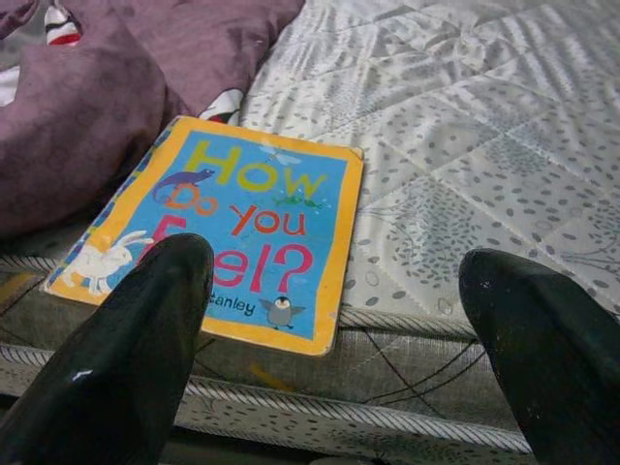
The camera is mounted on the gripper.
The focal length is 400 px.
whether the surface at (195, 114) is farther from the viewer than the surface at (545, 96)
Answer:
No.
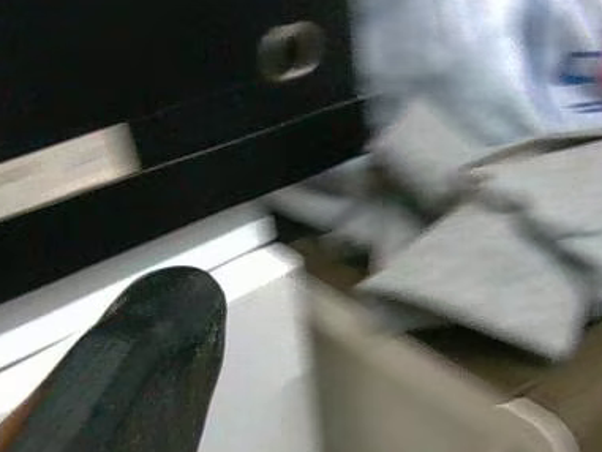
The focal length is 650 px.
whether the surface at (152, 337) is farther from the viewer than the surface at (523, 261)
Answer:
No.
